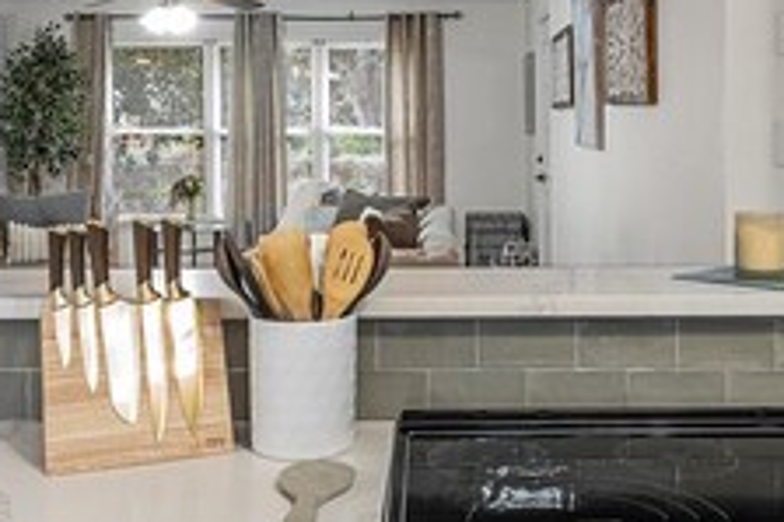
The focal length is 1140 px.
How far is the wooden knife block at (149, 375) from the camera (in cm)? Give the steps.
Edges: (39, 385), (229, 386)
Actual span ≈ 23.4 cm
Span in the image = √((229 - 39)² + (386 - 385)²) = 190 px
Distance = focal length × actual span / span in the image = 1140 × 23.4 / 190 = 140.4 cm
